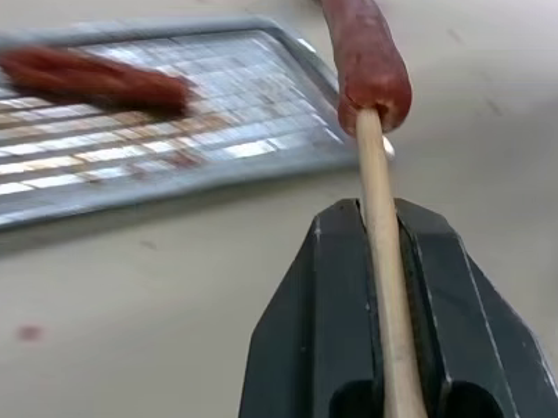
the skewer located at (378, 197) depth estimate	90 mm
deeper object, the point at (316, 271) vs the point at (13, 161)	the point at (13, 161)
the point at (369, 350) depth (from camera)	62 mm
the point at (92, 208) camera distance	211 mm
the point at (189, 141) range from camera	252 mm
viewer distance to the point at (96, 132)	249 mm
